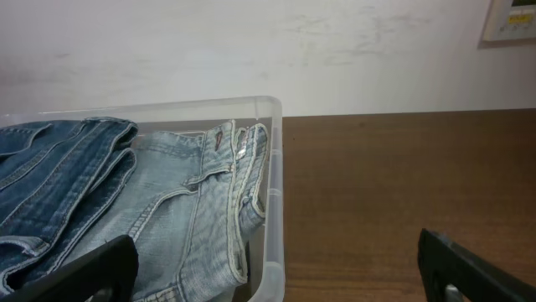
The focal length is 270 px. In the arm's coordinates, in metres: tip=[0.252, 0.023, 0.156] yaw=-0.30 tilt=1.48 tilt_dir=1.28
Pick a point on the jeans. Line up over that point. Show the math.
Jeans: at (68, 158)
Spot straight below the gripper: below the picture
Error right in the picture ≈ -0.199 m
Error up in the picture ≈ 0.159 m
Picture right, in the arm's axes = (cos(yaw), sin(yaw)) = (cos(-0.30), sin(-0.30)) = (0.955, -0.296)
Picture up, in the arm's axes = (-sin(yaw), cos(yaw)) = (0.296, 0.955)
Move = error right × picture right + error up × picture up = -0.199 × (0.955, -0.296) + 0.159 × (0.296, 0.955) = (-0.143, 0.211) m
Goal = tip + move = (0.252, 0.023) + (-0.143, 0.211) = (0.109, 0.234) m
Distance to move = √((-0.143)² + 0.211²) = 0.255 m
Lined up before moving (within 0.02 m)? 0.255 ≥ 0.02, so no
